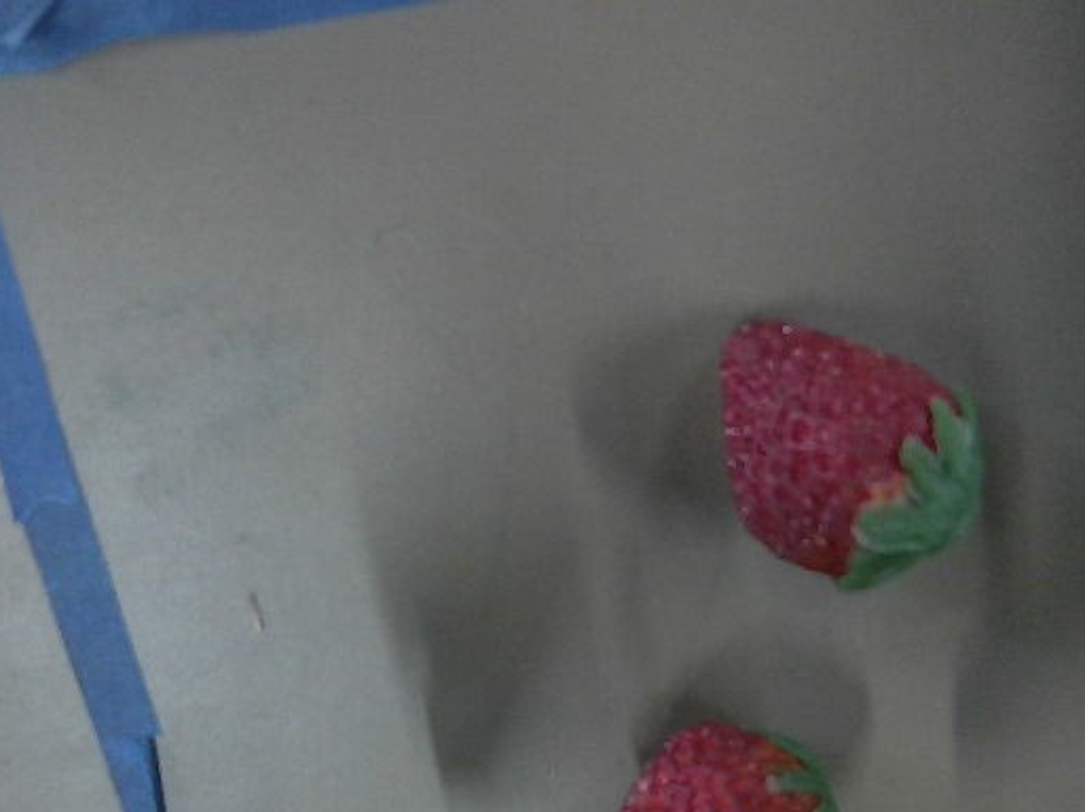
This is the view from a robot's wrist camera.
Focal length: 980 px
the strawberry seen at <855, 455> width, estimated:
3.4 centimetres.
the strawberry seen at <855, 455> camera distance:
12.0 centimetres.
